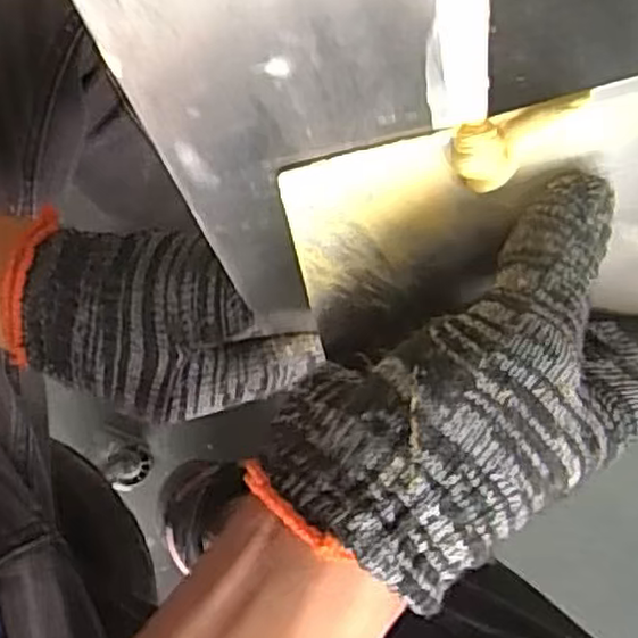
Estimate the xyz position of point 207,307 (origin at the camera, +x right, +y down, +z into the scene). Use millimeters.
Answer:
(-40, -4, 292)

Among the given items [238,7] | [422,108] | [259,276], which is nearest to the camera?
[238,7]

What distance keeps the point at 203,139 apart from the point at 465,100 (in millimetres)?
72

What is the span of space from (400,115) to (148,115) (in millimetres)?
68

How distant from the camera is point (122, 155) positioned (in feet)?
1.707

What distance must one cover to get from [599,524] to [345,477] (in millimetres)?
625

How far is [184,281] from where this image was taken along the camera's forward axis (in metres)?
0.293

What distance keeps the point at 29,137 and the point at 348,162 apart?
0.261m

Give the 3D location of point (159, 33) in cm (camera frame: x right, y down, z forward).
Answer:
(-3.6, -6.4, 17.6)

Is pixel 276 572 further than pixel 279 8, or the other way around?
pixel 276 572

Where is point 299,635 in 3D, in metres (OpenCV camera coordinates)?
(-0.005, 0.078, 0.211)

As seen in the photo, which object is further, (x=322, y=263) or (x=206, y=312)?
(x=206, y=312)

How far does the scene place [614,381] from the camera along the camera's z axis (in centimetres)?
22.9

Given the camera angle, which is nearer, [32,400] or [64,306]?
[64,306]

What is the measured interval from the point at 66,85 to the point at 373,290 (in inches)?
10.87

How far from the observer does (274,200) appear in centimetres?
23.6

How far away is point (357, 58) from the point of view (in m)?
0.197

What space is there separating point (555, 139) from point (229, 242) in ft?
0.334

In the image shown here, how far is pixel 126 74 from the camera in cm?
18.4

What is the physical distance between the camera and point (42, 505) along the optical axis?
18.22 inches

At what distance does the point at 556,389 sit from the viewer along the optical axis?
20.0 centimetres

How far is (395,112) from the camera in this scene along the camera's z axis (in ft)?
0.706

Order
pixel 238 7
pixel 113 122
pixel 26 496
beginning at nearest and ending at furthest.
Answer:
1. pixel 238 7
2. pixel 26 496
3. pixel 113 122
